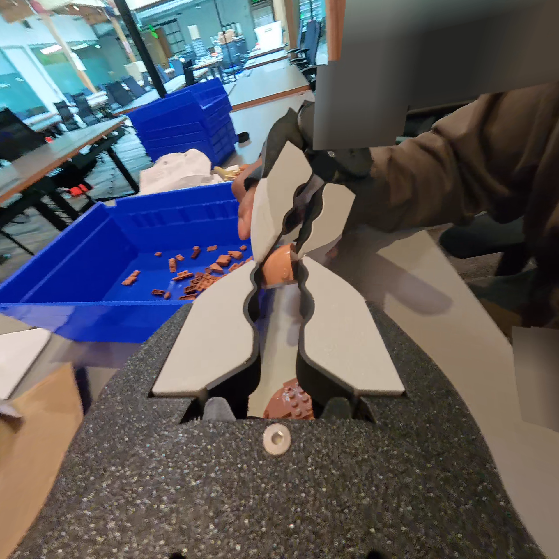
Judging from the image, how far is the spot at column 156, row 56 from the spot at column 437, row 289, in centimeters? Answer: ~721.9 centimeters
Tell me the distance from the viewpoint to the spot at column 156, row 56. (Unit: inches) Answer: 195.2 inches, roughly.
